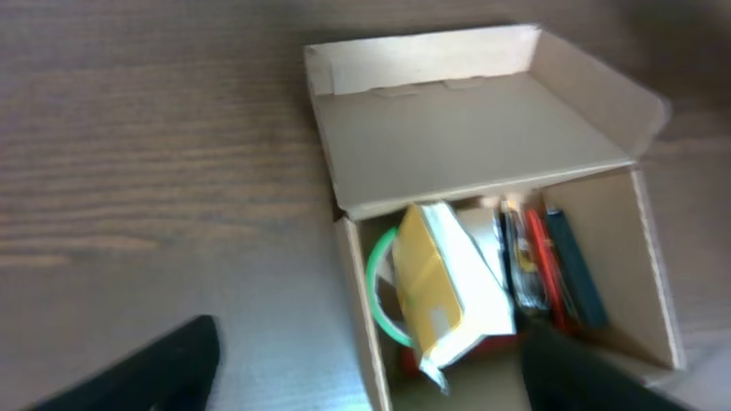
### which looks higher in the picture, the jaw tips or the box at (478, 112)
the box at (478, 112)

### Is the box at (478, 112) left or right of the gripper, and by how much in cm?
8.3 right

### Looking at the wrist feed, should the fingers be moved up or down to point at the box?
up

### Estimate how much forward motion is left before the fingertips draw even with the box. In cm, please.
21.1

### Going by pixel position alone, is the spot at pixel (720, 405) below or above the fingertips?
below

